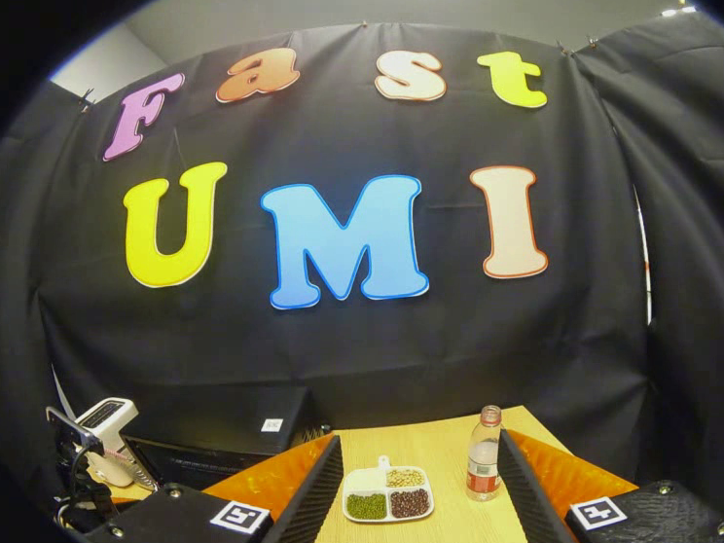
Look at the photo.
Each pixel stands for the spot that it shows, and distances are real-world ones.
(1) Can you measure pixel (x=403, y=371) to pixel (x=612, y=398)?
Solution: About 58.7 centimetres apart.
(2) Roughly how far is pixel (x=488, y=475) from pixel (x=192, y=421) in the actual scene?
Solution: Roughly 48.5 centimetres.
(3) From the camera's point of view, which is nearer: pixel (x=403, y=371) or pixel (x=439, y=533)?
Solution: Closer: pixel (x=439, y=533)
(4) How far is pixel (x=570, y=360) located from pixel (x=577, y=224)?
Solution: I get 39.7 centimetres.
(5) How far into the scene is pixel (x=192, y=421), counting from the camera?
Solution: It's 41.0 centimetres away.
